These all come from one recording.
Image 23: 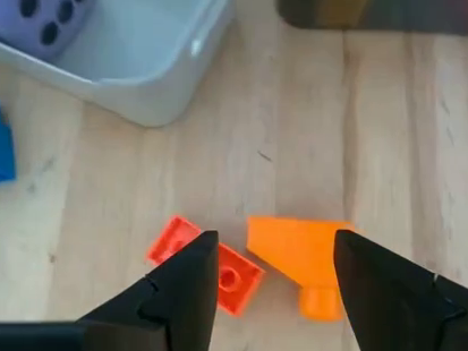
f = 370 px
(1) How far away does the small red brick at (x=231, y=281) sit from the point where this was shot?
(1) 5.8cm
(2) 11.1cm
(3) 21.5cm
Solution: (3) 21.5cm
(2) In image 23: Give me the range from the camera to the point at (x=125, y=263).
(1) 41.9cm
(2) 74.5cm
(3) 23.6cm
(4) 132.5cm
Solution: (3) 23.6cm
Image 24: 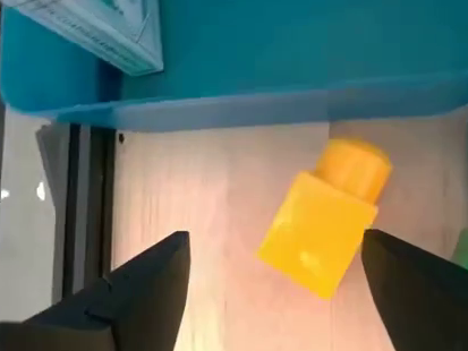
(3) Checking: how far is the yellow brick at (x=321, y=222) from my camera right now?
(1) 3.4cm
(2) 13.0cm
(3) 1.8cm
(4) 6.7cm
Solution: (2) 13.0cm
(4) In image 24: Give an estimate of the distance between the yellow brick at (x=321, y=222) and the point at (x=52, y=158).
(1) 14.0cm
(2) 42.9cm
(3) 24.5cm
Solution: (1) 14.0cm
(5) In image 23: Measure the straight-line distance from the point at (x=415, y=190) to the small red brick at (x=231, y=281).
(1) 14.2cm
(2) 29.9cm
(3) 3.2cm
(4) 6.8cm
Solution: (1) 14.2cm
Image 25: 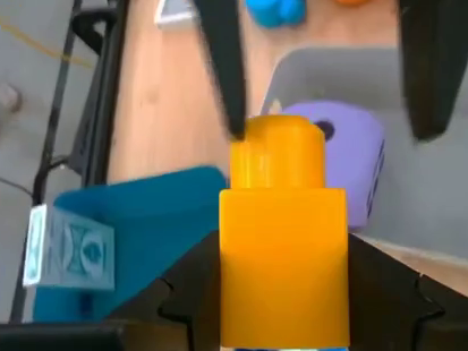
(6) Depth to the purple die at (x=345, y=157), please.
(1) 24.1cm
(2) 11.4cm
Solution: (1) 24.1cm
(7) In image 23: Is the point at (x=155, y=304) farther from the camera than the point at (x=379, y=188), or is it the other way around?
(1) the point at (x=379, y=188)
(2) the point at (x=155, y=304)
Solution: (1) the point at (x=379, y=188)
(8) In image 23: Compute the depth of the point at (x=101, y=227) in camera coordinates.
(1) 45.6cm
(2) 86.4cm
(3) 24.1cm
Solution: (3) 24.1cm
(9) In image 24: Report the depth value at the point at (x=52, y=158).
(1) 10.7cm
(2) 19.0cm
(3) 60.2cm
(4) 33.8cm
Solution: (2) 19.0cm
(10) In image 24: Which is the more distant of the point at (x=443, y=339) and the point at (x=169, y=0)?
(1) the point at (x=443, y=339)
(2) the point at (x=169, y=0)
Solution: (2) the point at (x=169, y=0)
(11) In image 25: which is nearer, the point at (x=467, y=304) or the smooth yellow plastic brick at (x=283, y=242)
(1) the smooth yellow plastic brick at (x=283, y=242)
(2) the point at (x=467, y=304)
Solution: (2) the point at (x=467, y=304)
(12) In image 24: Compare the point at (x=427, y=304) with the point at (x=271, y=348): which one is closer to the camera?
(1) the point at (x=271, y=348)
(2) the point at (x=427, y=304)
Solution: (2) the point at (x=427, y=304)
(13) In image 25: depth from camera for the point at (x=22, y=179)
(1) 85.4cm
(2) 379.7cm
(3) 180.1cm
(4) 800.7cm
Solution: (3) 180.1cm
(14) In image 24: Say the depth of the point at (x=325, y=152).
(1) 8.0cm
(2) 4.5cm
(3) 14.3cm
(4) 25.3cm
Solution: (3) 14.3cm
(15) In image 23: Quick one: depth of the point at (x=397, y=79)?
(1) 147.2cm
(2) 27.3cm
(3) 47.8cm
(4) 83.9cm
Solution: (2) 27.3cm
